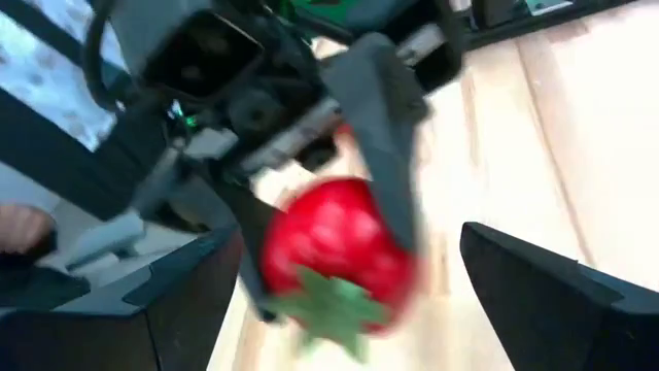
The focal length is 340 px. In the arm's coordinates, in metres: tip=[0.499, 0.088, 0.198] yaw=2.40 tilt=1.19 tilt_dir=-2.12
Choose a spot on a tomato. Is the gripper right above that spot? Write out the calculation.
Tomato: pixel (331, 238)
Going straight down, the gripper lands at: (368, 251)
Offset right in the image ≈ -0.012 m
Offset up in the image ≈ 0.007 m
Image right, in the arm's axes = (cos(yaw), sin(yaw)) = (cos(2.40), sin(2.40)) = (-0.737, 0.675)
Image up, in the arm's axes = (-sin(yaw), cos(yaw)) = (-0.675, -0.737)
Move = offset right × image right + offset up × image up = -0.012 × (-0.737, 0.675) + 0.007 × (-0.675, -0.737) = (0.004, -0.013) m
New position = tip + move = (0.499, 0.088) + (0.004, -0.013) = (0.503, 0.075) m
Distance to move = √(0.004² + (-0.013)²) = 0.014 m
Lined up (within 0.02 m)? 0.014 < 0.02, so yes
